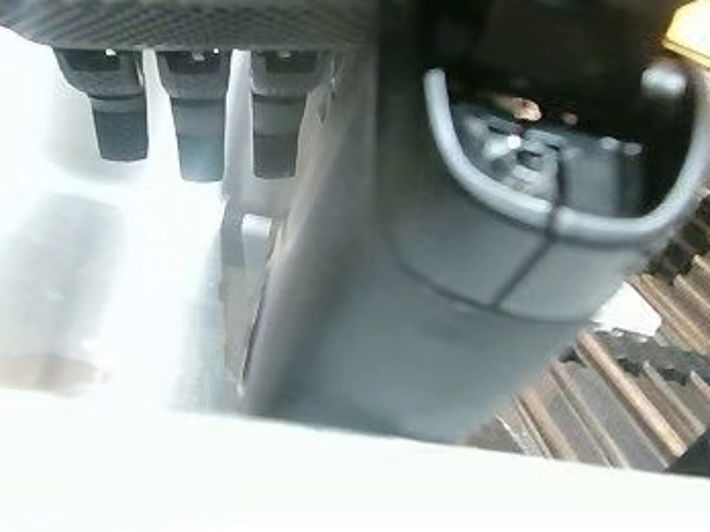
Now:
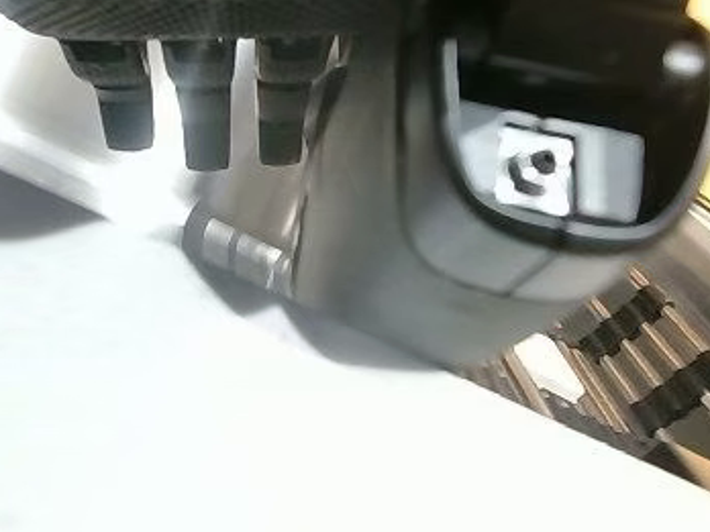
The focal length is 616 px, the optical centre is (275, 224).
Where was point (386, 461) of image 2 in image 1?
out of view
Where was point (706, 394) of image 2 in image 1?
out of view
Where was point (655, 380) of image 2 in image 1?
out of view
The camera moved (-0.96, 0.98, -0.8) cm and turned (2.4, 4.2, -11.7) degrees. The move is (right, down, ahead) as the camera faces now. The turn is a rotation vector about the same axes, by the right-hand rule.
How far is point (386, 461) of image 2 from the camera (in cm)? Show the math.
In image 1: out of view, so can't triangulate
Estimated depth: about 6.8 cm
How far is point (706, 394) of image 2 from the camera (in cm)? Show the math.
In image 1: out of view, so can't triangulate
Estimated depth: about 33.9 cm
